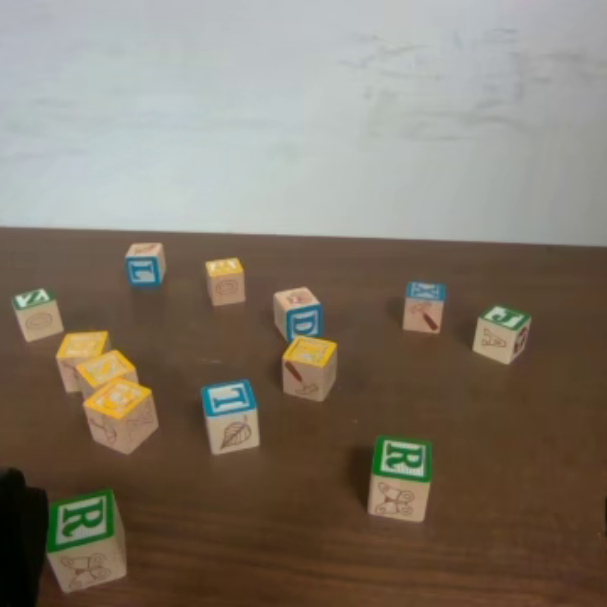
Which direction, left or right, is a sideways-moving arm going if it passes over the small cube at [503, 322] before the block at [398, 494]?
left
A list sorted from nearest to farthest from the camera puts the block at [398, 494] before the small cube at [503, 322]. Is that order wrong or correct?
correct
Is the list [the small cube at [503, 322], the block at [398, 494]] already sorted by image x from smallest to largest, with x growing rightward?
no
